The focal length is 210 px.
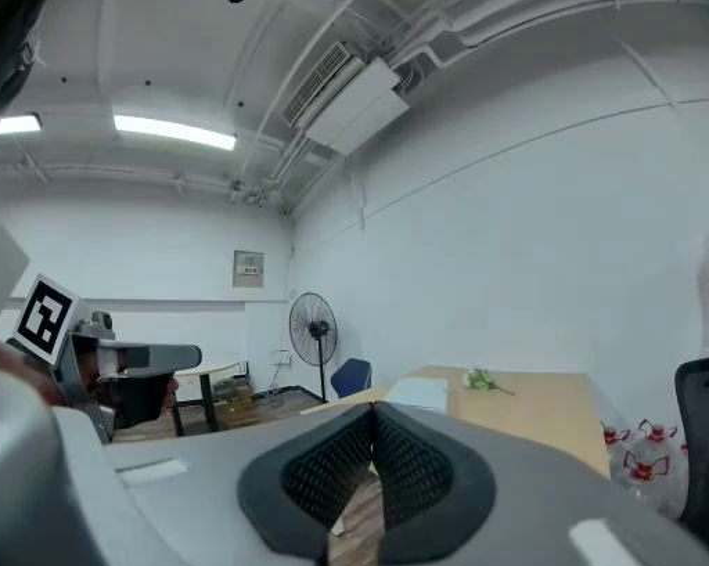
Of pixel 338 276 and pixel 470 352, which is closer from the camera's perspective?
pixel 470 352

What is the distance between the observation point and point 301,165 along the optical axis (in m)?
2.593

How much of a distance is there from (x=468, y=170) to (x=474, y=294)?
0.831m

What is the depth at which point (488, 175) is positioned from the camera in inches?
43.71

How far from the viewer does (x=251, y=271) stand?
2.945 metres

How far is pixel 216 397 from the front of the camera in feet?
7.093

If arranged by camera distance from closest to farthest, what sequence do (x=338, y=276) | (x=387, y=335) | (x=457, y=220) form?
(x=457, y=220) < (x=387, y=335) < (x=338, y=276)

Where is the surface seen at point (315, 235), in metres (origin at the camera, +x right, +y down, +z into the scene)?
(-0.526, -0.627, 2.781)

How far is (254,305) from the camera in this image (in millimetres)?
2921

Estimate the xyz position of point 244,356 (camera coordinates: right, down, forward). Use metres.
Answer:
(-1.572, 1.005, 2.717)

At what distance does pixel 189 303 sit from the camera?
242.6 cm

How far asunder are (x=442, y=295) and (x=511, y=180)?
2.774 feet

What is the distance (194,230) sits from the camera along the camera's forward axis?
100.18 inches

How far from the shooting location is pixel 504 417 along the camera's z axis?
50.6 centimetres

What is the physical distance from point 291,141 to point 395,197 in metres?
1.331

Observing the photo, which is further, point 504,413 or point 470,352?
point 470,352

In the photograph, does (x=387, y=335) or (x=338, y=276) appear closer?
(x=387, y=335)

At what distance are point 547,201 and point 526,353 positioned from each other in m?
0.842

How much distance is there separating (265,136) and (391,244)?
181.4 centimetres

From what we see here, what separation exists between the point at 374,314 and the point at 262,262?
2075 mm

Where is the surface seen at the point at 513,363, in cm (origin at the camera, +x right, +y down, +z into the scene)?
(87.2, 43.4, 92.0)

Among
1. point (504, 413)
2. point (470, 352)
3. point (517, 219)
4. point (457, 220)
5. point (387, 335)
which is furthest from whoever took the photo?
point (387, 335)

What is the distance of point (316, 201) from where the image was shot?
2.850m
